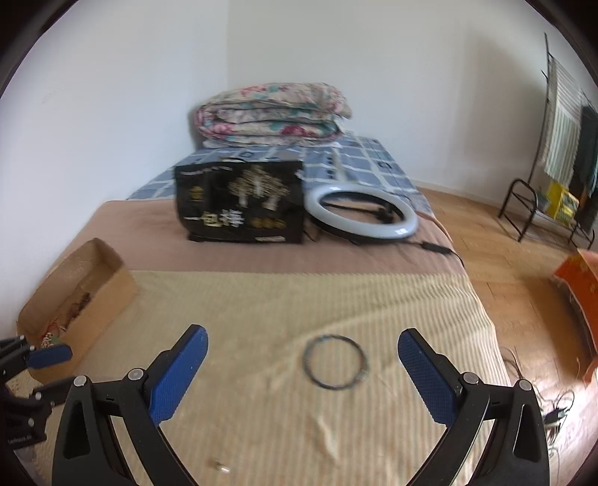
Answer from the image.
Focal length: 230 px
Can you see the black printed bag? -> Yes.
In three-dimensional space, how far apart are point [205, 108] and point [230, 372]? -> 1135mm.
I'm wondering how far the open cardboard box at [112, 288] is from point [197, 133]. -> 1091mm.
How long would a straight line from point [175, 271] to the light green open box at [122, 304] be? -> Not visible.
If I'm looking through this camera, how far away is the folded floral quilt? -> 910mm.
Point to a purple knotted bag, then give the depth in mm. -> No purple knotted bag visible.
